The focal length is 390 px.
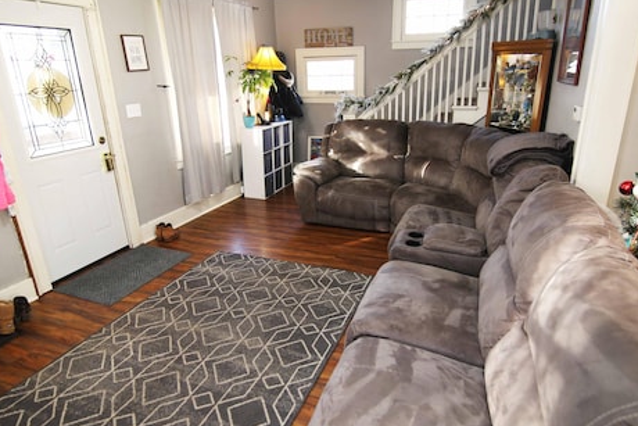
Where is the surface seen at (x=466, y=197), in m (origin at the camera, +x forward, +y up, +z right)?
(3.31, 0.13, 1.27)

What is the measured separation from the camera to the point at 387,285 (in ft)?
6.32

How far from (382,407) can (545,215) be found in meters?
0.90

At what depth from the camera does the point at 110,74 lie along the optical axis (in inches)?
129

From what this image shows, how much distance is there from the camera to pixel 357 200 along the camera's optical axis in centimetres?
379

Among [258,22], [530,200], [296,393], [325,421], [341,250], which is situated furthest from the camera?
[258,22]

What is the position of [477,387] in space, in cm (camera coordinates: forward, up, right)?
(133, -61, 55)

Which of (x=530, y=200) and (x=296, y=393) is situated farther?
(x=296, y=393)

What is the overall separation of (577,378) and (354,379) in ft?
2.55

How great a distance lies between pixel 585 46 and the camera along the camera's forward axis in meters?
2.30

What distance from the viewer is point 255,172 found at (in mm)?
4939

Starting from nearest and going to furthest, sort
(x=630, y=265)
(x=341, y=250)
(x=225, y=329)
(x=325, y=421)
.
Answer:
(x=630, y=265), (x=325, y=421), (x=225, y=329), (x=341, y=250)

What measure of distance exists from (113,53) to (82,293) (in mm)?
1949

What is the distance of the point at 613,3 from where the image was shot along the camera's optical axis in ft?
5.96

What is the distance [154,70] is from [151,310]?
2285 millimetres

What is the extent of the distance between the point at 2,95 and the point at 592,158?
363 cm

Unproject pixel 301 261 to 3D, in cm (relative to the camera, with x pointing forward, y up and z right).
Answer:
(333, -41, -14)

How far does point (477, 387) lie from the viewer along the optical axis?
4.37 ft

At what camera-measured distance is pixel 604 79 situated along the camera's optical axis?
1.92 meters

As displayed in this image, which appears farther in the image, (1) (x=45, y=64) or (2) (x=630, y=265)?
(1) (x=45, y=64)

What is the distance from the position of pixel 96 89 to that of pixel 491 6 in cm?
373

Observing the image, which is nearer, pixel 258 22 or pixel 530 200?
pixel 530 200

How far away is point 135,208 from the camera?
365 cm
